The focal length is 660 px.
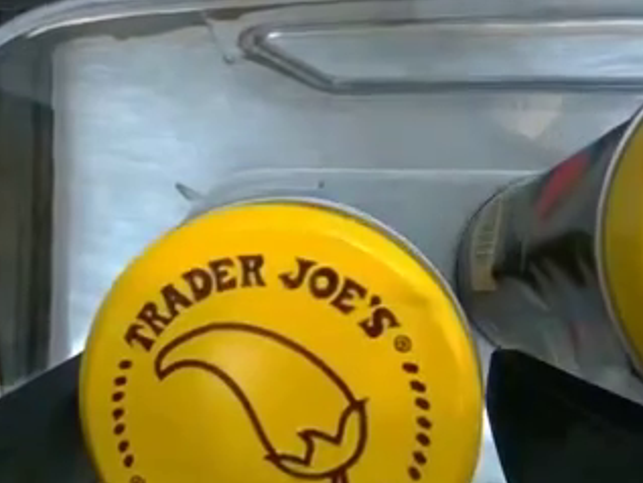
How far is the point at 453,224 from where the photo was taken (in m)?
0.189

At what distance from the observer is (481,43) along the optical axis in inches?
7.44

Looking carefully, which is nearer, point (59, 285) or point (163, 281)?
point (163, 281)

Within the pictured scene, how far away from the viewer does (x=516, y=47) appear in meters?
0.189

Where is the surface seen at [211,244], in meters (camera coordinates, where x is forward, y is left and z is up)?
(0.072, 0.012, 0.000)

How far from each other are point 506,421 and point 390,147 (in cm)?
10.5

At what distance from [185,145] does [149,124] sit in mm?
13

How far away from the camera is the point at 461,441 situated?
0.238 feet

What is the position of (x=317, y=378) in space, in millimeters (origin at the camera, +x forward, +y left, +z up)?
(72, 1, -15)

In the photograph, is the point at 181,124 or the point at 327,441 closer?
the point at 327,441

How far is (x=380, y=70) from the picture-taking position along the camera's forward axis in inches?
7.50

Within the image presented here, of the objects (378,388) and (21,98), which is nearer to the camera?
(378,388)

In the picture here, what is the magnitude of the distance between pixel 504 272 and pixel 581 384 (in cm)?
4.8

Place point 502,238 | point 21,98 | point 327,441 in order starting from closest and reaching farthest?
point 327,441 → point 502,238 → point 21,98

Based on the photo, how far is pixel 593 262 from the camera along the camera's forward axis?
9.3cm

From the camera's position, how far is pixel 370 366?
0.235 feet

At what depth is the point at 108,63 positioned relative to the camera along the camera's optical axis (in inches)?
7.63

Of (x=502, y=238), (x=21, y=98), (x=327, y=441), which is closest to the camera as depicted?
(x=327, y=441)

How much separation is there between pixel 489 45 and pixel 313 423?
146 millimetres

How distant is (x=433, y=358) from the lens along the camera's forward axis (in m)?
0.072

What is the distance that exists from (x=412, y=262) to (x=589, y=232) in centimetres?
3.4

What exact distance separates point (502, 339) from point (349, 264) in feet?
0.316

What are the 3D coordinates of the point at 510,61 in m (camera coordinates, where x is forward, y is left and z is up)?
(0.189, -0.051, 0.049)
